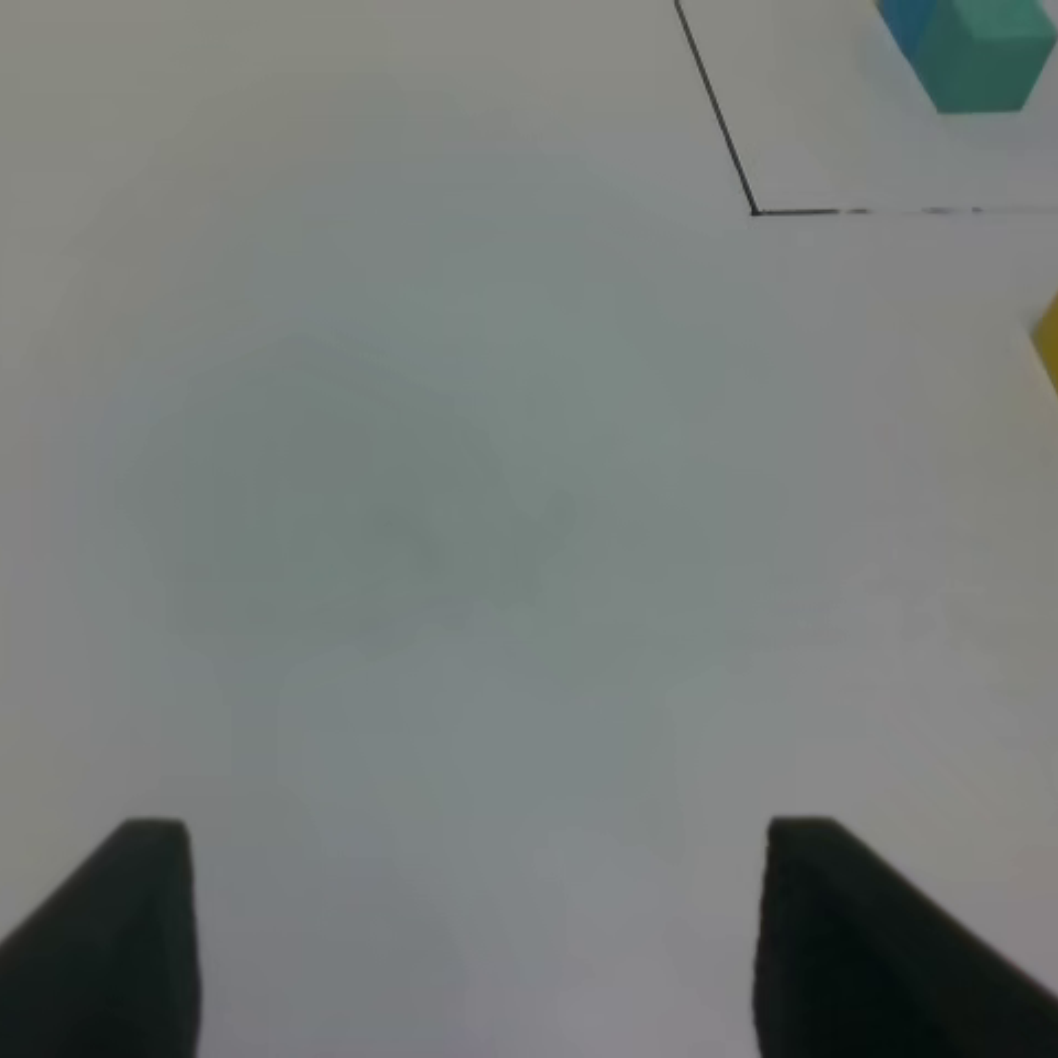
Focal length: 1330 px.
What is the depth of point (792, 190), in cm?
55.4
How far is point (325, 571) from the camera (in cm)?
42.1
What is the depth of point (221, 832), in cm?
36.4
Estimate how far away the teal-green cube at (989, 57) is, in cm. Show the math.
Actual size: about 5.6 cm
Edges: (913, 57), (1045, 57)
Size in the image = 1045 - 913 = 132 px
Distance from the camera = focal length * actual size / size in the image = 1330 * 5.6 / 132 = 56.4 cm
